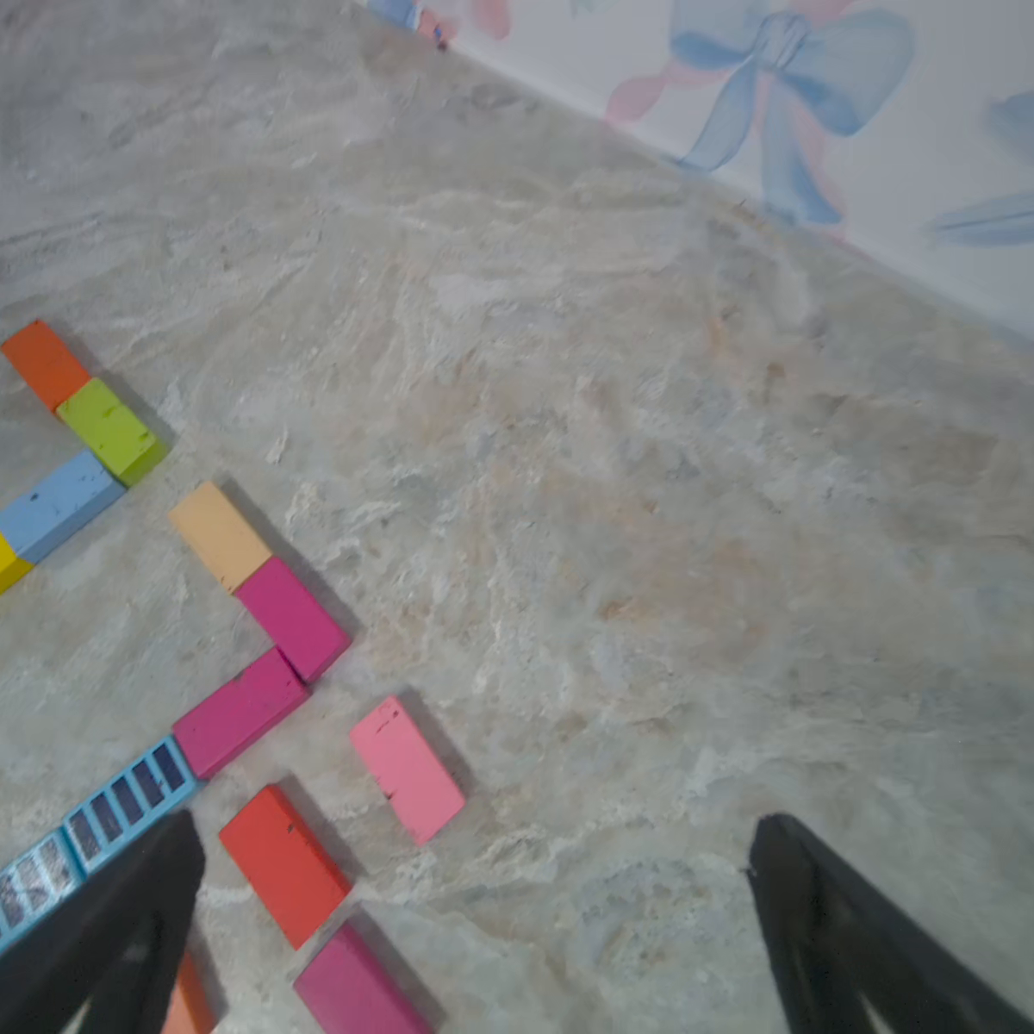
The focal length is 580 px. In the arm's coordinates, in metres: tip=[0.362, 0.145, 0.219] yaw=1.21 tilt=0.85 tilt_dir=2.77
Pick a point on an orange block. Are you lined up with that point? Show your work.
Orange block: pixel (295, 877)
Spot straight below the gripper: (479, 795)
Gap right in the picture ≈ -0.084 m
Gap up in the picture ≈ -0.033 m
Picture right, in the arm's axes = (cos(yaw), sin(yaw)) = (cos(1.21), sin(1.21)) = (0.353, 0.936)
Picture up, in the arm's axes = (-sin(yaw), cos(yaw)) = (-0.936, 0.353)
Move = gap right × picture right + gap up × picture up = -0.084 × (0.353, 0.936) + (-0.033) × (-0.936, 0.353) = (0.001, -0.090) m
New position = tip + move = (0.362, 0.145) + (0.001, -0.090) = (0.363, 0.055) m
Distance to move = √(0.001² + (-0.090)²) = 0.090 m
Lined up (within 0.02 m)? 0.090 ≥ 0.02, so no
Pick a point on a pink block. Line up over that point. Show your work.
Pink block: pixel (393, 748)
Spot straight below the gripper: (479, 795)
Gap right in the picture ≈ -0.043 m
Gap up in the picture ≈ 0.020 m
Picture right, in the arm's axes = (cos(yaw), sin(yaw)) = (cos(1.21), sin(1.21)) = (0.353, 0.936)
Picture up, in the arm's axes = (-sin(yaw), cos(yaw)) = (-0.936, 0.353)
Move = gap right × picture right + gap up × picture up = -0.043 × (0.353, 0.936) + 0.020 × (-0.936, 0.353) = (-0.034, -0.033) m
New position = tip + move = (0.362, 0.145) + (-0.034, -0.033) = (0.328, 0.112) m
Distance to move = √((-0.034)² + (-0.033)²) = 0.047 m
Lined up before the move (within 0.02 m)? 0.047 ≥ 0.02, so no
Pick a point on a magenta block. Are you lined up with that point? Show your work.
Magenta block: pixel (301, 626)
Spot straight below the gripper: (479, 795)
Gap right in the picture ≈ -0.095 m
Gap up in the picture ≈ 0.075 m
Picture right, in the arm's axes = (cos(yaw), sin(yaw)) = (cos(1.21), sin(1.21)) = (0.353, 0.936)
Picture up, in the arm's axes = (-sin(yaw), cos(yaw)) = (-0.936, 0.353)
Move = gap right × picture right + gap up × picture up = -0.095 × (0.353, 0.936) + 0.075 × (-0.936, 0.353) = (-0.104, -0.062) m
New position = tip + move = (0.362, 0.145) + (-0.104, -0.062) = (0.258, 0.083) m
Distance to move = √((-0.104)² + (-0.062)²) = 0.121 m
Lined up (within 0.02 m)? 0.121 ≥ 0.02, so no
